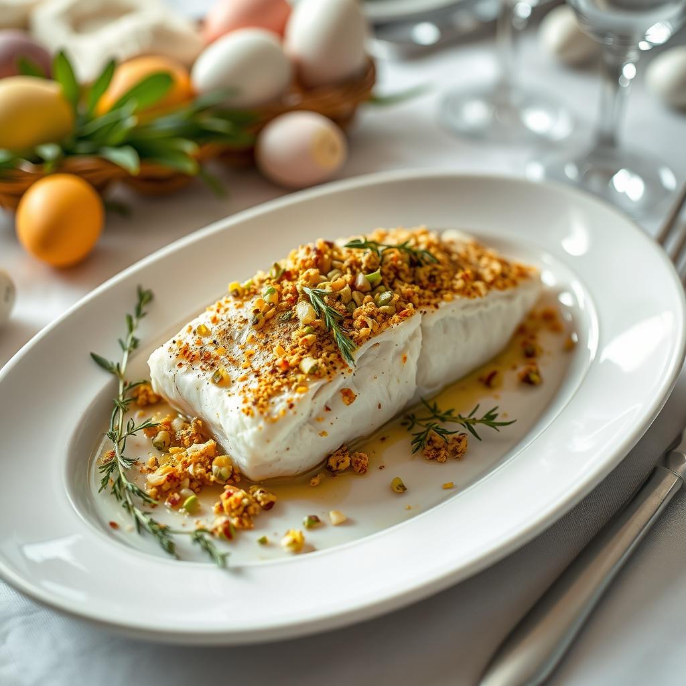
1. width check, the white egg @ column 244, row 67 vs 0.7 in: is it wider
yes
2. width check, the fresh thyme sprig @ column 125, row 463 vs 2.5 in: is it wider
no
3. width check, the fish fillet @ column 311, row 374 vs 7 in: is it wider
no
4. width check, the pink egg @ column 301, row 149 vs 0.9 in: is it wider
yes
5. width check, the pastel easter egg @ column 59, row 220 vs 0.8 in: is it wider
yes
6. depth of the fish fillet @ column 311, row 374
Close to 46.4 cm.
